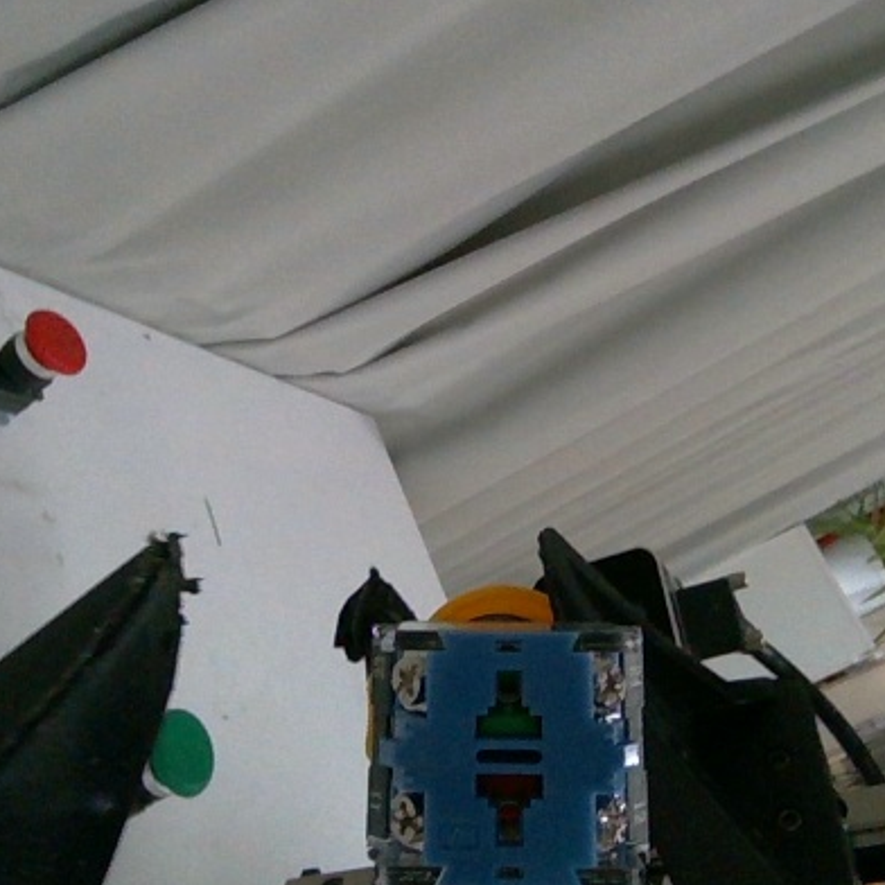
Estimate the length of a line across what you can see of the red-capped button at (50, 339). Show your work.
True size ≈ 3.7 cm
Endpoints: (28, 317), (80, 369)
Apparent size = sqrt((80 - 28)^2 + (369 - 317)^2) = 74 px
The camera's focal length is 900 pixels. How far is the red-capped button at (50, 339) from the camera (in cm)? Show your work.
Distance = focal length * true size / apparent size = 900 * 3.7 / 74 = 45.0 cm
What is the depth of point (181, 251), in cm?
60.6
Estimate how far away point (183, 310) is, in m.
0.67
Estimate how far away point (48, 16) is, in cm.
39.1
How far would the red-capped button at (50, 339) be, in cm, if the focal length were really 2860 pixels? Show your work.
Distance = focal length * true size / apparent size = 2860 * 3.7 / 74 = 143.0 cm
